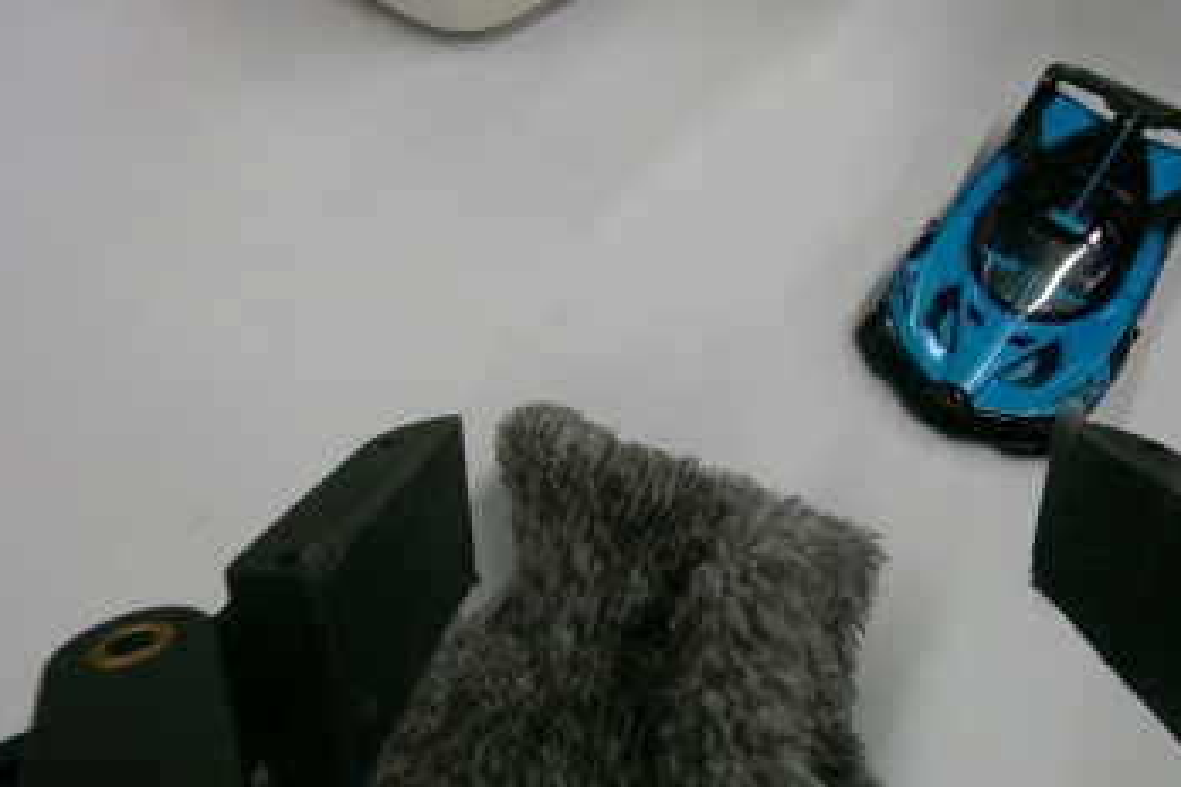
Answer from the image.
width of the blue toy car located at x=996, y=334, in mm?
Around 63 millimetres
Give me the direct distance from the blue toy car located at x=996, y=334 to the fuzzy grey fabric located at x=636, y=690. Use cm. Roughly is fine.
Around 15 centimetres
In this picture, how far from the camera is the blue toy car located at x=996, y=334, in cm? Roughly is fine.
Around 20 centimetres
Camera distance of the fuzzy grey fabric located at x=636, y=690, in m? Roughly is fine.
Around 0.11 metres
